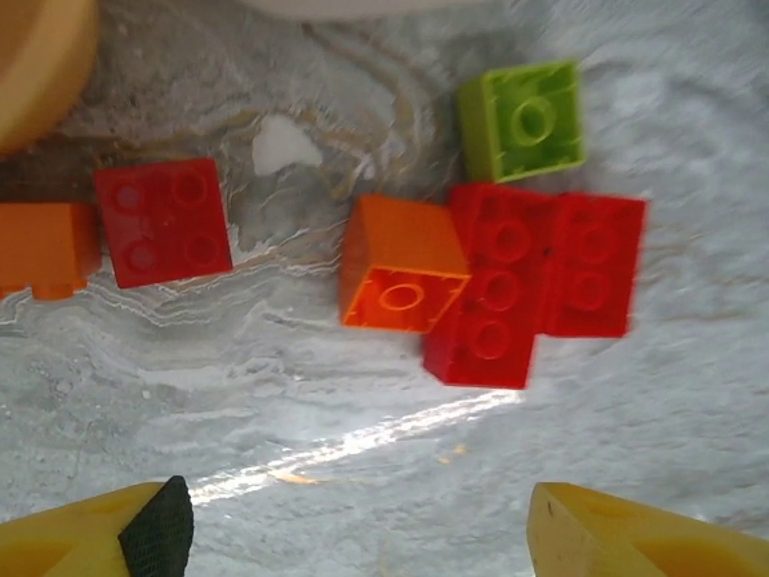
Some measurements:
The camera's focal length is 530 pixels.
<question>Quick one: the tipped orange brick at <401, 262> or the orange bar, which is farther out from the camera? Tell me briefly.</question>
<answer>It's the tipped orange brick.</answer>
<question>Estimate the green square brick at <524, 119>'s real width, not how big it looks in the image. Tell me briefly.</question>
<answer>0.036 m</answer>
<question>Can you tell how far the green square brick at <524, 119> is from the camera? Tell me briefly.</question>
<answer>Approximately 0.163 m.</answer>
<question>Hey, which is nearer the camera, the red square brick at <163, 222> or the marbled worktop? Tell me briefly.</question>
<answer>The red square brick, by the look of it.</answer>
